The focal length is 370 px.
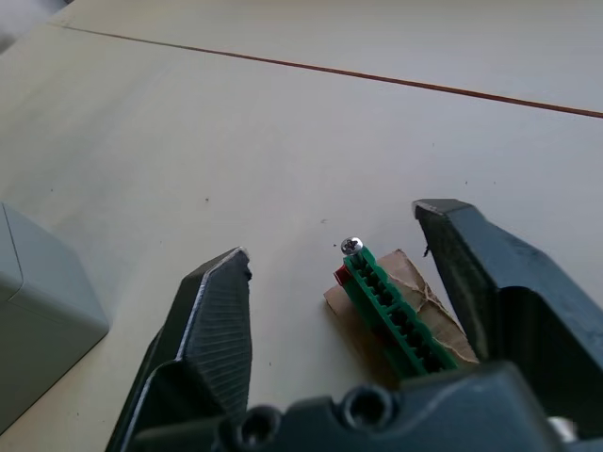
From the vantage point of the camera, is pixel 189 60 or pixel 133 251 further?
pixel 189 60

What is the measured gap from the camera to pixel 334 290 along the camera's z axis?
0.14 metres

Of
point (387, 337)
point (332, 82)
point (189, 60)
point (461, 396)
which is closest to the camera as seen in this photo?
point (461, 396)

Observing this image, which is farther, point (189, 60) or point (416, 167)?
point (189, 60)

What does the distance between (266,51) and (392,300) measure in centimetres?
21.6

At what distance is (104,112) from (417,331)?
313 mm

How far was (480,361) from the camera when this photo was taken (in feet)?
0.23

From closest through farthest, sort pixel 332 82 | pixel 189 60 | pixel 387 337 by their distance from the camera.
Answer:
1. pixel 387 337
2. pixel 332 82
3. pixel 189 60

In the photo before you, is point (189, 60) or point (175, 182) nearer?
point (175, 182)

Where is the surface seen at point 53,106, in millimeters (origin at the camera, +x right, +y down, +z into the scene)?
(-242, -111, 354)

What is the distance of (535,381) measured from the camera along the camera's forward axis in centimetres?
6.4

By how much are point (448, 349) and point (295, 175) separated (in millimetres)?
106

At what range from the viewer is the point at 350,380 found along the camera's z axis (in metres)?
0.12

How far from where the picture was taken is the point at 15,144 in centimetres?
32.8

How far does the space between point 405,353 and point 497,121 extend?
109mm

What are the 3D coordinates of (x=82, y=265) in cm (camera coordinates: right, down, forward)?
(-12.0, 2.4, 19.9)

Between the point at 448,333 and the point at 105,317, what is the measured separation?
0.497 feet

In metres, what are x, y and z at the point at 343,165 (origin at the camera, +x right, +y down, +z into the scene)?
(0.019, -0.026, 0.174)

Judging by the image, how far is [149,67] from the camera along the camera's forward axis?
332 mm

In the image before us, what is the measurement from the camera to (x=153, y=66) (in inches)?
12.92

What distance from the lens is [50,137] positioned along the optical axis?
0.31 meters

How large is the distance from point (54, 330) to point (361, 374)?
0.13 metres

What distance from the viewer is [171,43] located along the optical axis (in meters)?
0.34
